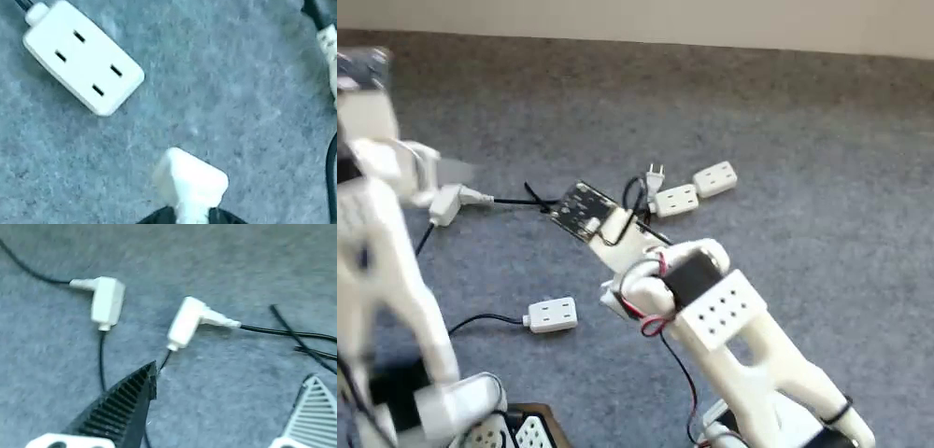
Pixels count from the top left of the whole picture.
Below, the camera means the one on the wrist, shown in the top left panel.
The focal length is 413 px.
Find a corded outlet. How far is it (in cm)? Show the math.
Pixel: (84, 57)
Endpoints: (29, 8), (126, 98)
Size in pixels = √((126 − 29)² + (98 − 8)²) = 132 px
Actual size ≈ 5.8 cm
Distance from the camera = focal length × actual size ÷ size in pixels = 413 × 5.8 ÷ 132 = 18.1 cm
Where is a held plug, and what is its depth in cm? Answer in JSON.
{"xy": [189, 180], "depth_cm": 12.9}
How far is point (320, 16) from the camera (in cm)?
20.0
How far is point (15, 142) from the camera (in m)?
0.200
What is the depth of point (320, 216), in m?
0.221
